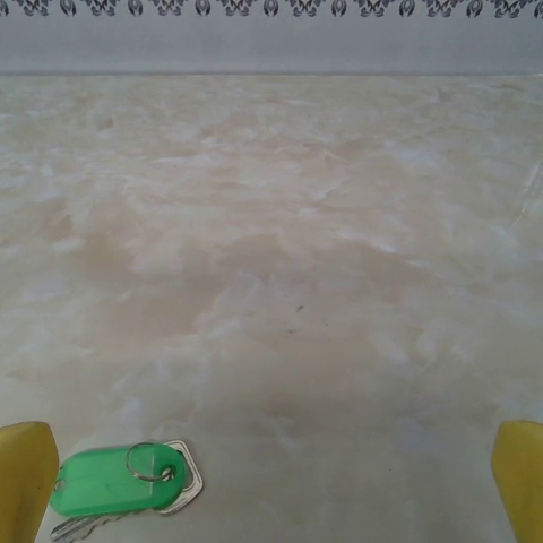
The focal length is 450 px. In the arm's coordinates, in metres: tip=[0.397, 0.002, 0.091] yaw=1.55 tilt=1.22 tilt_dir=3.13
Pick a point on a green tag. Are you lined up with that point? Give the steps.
Green tag: at (115, 482)
Where the gripper would land if lowered vertically: below the image
Offset right in the image ≈ -0.058 m
Offset up in the image ≈ 0.018 m
Image right, in the arm's axes = (cos(yaw), sin(yaw)) = (cos(1.55), sin(1.55)) = (0.021, 1.000)
Image up, in the arm's axes = (-sin(yaw), cos(yaw)) = (-1.000, 0.021)
Move = offset right × image right + offset up × image up = -0.058 × (0.021, 1.000) + 0.018 × (-1.000, 0.021) = (-0.019, -0.058) m
Target = tip + move = (0.397, 0.002) + (-0.019, -0.058) = (0.378, -0.056) m
Distance to move = √((-0.019)² + (-0.058)²) = 0.061 m
Lined up (within 0.02 m)? 0.061 ≥ 0.02, so no
